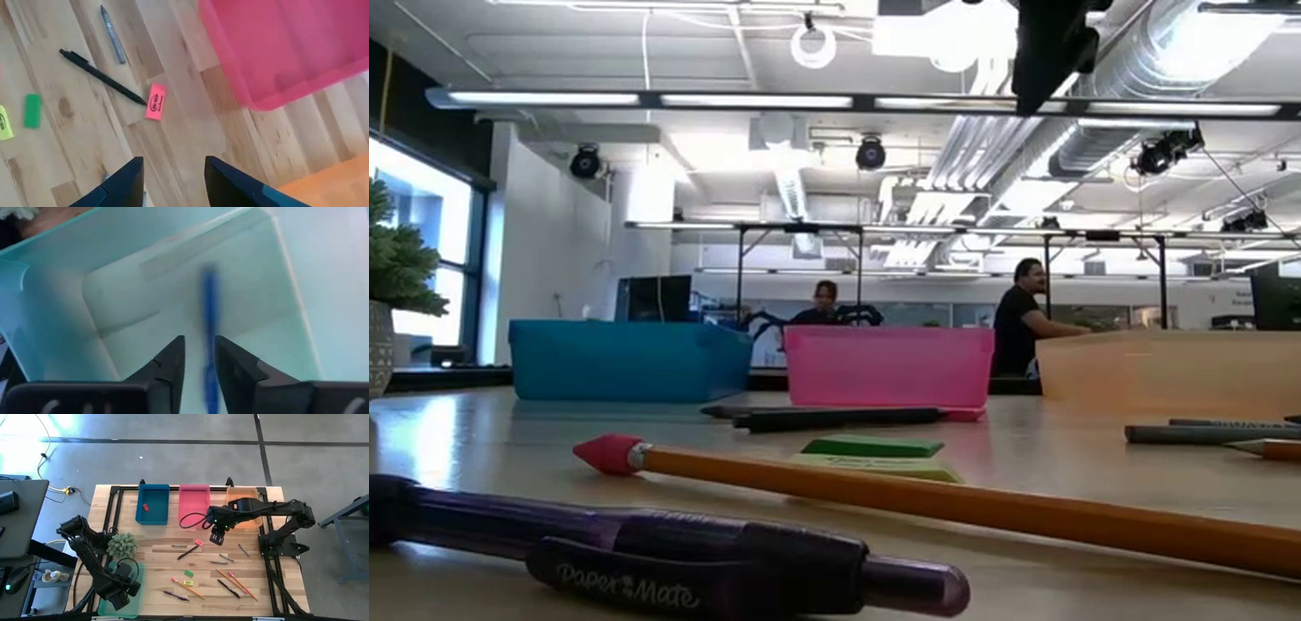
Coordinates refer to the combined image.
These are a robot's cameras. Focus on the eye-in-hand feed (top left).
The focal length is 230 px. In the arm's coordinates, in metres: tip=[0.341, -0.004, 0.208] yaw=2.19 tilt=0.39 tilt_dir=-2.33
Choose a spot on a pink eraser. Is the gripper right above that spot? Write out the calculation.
Pink eraser: at (156, 100)
Spot straight below the gripper: (174, 143)
Error right in the image ≈ -0.025 m
Error up in the image ≈ 0.061 m
Image right, in the arm's axes = (cos(yaw), sin(yaw)) = (cos(2.19), sin(2.19)) = (-0.580, 0.814)
Image up, in the arm's axes = (-sin(yaw), cos(yaw)) = (-0.814, -0.580)
Move = error right · image right + error up · image up = -0.025 · (-0.580, 0.814) + 0.061 · (-0.814, -0.580) = (-0.035, -0.056) m
New position = tip + move = (0.341, -0.004) + (-0.035, -0.056) = (0.306, -0.060) m
Length of the move = √((-0.035)² + (-0.056)²) = 0.066 m
Lined up (within 0.02 m)? 0.066 ≥ 0.02, so no
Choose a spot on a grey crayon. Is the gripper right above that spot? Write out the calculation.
Grey crayon: at (113, 34)
Spot straight below the gripper: (174, 143)
Error right in the image ≈ -0.086 m
Error up in the image ≈ 0.153 m
Image right, in the arm's axes = (cos(yaw), sin(yaw)) = (cos(2.19), sin(2.19)) = (-0.580, 0.814)
Image up, in the arm's axes = (-sin(yaw), cos(yaw)) = (-0.814, -0.580)
Move = error right · image right + error up · image up = -0.086 · (-0.580, 0.814) + 0.153 · (-0.814, -0.580) = (-0.075, -0.159) m
New position = tip + move = (0.341, -0.004) + (-0.075, -0.159) = (0.266, -0.163) m
Length of the move = √((-0.075)² + (-0.159)²) = 0.176 m
Lined up (within 0.02 m)? 0.176 ≥ 0.02, so no
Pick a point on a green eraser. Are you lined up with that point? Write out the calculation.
Green eraser: at (33, 110)
Spot straight below the gripper: (174, 143)
Error right in the image ≈ -0.203 m
Error up in the image ≈ 0.046 m
Image right, in the arm's axes = (cos(yaw), sin(yaw)) = (cos(2.19), sin(2.19)) = (-0.580, 0.814)
Image up, in the arm's axes = (-sin(yaw), cos(yaw)) = (-0.814, -0.580)
Move = error right · image right + error up · image up = -0.203 · (-0.580, 0.814) + 0.046 · (-0.814, -0.580) = (0.080, -0.192) m
New position = tip + move = (0.341, -0.004) + (0.080, -0.192) = (0.421, -0.196) m
Length of the move = √(0.080² + (-0.192)²) = 0.208 m
Lined up (within 0.02 m)? 0.208 ≥ 0.02, so no
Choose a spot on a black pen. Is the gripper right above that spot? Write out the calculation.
Black pen: at (102, 75)
Spot straight below the gripper: (174, 143)
Error right in the image ≈ -0.101 m
Error up in the image ≈ 0.096 m
Image right, in the arm's axes = (cos(yaw), sin(yaw)) = (cos(2.19), sin(2.19)) = (-0.580, 0.814)
Image up, in the arm's axes = (-sin(yaw), cos(yaw)) = (-0.814, -0.580)
Move = error right · image right + error up · image up = -0.101 · (-0.580, 0.814) + 0.096 · (-0.814, -0.580) = (-0.020, -0.138) m
New position = tip + move = (0.341, -0.004) + (-0.020, -0.138) = (0.321, -0.142) m
Length of the move = √((-0.020)² + (-0.138)²) = 0.139 m
Lined up (within 0.02 m)? 0.139 ≥ 0.02, so no
